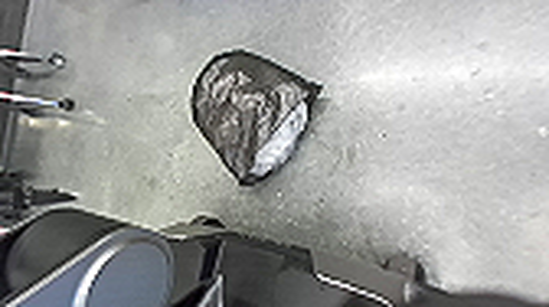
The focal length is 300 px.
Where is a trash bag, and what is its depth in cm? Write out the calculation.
Location: (253, 99)
Endpoints: (195, 91), (294, 141)
Span in pixels = √((294 - 195)² + (141 - 91)²) = 111 px
Physical span ≈ 30.4 cm
Distance = focal length × physical span / span in pixels = 300 × 30.4 / 111 = 82.2 cm
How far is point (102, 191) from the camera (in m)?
1.367
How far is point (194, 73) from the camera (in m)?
1.136
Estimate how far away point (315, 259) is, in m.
0.588
